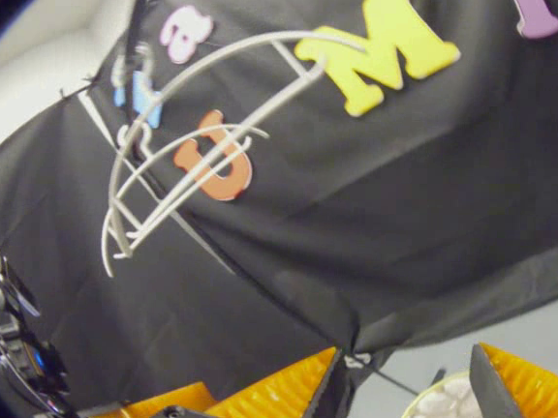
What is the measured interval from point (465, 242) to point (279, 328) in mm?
732

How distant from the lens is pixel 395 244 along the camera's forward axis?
1.000 m

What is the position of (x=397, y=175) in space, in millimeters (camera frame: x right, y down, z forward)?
(337, -114, 844)

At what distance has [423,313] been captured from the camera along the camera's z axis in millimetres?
1209

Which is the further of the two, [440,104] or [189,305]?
[189,305]

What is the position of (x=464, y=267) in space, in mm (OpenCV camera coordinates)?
(696, 256, 1006)

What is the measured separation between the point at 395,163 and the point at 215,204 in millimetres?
664

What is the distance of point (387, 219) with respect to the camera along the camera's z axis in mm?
950

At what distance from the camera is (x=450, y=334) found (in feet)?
3.512

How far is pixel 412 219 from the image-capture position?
92.0 centimetres

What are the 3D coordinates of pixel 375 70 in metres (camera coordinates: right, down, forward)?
(0.212, -0.407, 0.695)

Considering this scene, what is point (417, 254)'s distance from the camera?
1.019 m

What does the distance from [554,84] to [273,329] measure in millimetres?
1213

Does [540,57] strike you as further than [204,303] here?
No

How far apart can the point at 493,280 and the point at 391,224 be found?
21.28 inches

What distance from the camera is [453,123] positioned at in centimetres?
69.5

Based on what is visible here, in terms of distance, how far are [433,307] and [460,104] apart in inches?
39.45

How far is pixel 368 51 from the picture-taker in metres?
0.676

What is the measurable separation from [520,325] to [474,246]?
0.426m

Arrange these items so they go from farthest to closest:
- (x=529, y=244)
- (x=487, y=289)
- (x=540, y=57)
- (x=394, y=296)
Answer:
(x=394, y=296) → (x=487, y=289) → (x=529, y=244) → (x=540, y=57)

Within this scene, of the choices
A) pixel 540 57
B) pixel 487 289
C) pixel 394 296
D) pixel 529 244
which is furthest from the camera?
pixel 394 296

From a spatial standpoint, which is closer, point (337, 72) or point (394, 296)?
point (337, 72)

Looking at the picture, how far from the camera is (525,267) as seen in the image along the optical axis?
2.919ft
